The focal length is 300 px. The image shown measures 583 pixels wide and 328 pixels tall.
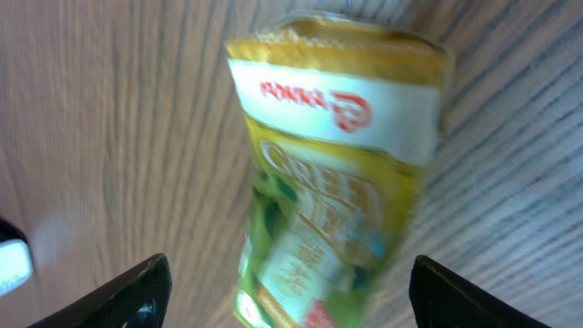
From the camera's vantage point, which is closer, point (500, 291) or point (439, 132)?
point (439, 132)

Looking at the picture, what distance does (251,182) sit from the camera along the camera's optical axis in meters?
0.15

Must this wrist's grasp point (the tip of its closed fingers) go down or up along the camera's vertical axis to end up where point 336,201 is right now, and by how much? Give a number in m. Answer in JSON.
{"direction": "up", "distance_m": 0.019}

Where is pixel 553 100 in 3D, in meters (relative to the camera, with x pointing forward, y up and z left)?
(0.091, 0.019, -0.082)

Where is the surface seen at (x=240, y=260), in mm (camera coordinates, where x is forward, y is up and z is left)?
(187, -62, 30)

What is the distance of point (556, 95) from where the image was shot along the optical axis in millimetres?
90

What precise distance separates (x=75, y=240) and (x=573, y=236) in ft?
1.11

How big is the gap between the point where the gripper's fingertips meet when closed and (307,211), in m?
0.04

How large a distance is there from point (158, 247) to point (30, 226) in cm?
17.0

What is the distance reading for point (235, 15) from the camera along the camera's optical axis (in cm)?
11.5

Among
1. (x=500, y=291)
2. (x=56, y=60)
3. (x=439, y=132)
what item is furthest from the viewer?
(x=56, y=60)

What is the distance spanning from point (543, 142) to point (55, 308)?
0.52 m

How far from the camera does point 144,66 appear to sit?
144 mm

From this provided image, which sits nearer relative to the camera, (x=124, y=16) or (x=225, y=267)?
(x=124, y=16)

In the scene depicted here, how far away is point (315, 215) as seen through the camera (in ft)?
0.42

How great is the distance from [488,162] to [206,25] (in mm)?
122

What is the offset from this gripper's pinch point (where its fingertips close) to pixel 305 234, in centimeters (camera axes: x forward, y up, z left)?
(4.1, 0.2, -0.8)

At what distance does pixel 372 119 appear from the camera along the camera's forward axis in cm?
10.2

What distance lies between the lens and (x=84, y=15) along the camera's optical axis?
0.14 metres

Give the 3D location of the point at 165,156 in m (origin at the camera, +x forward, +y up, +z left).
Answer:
(0.168, 0.004, 0.070)

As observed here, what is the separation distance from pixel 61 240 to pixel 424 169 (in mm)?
319

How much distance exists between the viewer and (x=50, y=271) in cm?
32.4

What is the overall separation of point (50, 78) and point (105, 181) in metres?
0.07

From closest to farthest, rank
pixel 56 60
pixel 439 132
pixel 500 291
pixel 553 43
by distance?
pixel 553 43 < pixel 439 132 < pixel 500 291 < pixel 56 60

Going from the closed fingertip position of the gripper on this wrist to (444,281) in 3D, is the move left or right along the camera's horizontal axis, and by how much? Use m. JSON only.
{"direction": "right", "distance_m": 0.040}

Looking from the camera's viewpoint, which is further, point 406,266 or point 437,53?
point 406,266

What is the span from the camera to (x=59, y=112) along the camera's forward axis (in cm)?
18.6
